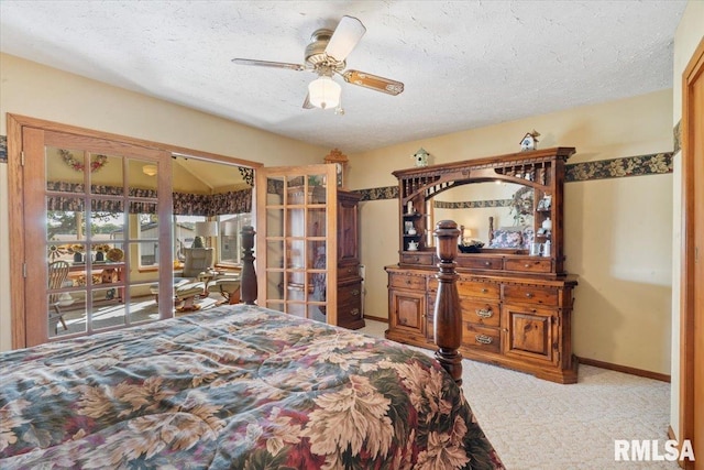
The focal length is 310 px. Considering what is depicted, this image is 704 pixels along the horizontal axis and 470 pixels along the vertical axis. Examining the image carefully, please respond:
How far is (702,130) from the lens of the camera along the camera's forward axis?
146cm

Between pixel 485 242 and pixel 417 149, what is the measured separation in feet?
4.97

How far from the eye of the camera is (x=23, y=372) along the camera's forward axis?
3.44 ft

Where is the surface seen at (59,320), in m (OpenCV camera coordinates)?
(-2.17, 0.64, 2.33)

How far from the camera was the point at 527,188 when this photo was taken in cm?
315

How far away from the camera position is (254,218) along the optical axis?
3645mm

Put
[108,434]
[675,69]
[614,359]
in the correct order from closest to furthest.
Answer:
1. [108,434]
2. [675,69]
3. [614,359]

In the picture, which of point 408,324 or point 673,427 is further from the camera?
point 408,324

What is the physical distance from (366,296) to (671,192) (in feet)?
11.1

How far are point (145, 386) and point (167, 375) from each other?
0.22ft

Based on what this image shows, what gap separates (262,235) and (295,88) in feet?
5.46

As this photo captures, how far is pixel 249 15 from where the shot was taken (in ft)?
5.67

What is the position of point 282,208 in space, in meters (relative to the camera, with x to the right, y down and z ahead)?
(-0.79, -0.30, 3.56)

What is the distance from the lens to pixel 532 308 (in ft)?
8.89

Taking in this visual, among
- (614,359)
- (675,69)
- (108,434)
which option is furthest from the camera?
(614,359)

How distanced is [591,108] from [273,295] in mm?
3721

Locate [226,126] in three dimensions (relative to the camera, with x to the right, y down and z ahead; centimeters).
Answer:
(-133, -115, 333)

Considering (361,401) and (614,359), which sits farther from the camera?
(614,359)

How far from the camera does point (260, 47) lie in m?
2.04

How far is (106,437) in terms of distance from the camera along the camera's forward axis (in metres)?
0.73

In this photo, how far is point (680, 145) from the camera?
5.60ft

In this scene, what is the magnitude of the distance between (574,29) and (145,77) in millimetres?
2925

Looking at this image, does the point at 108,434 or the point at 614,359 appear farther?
the point at 614,359
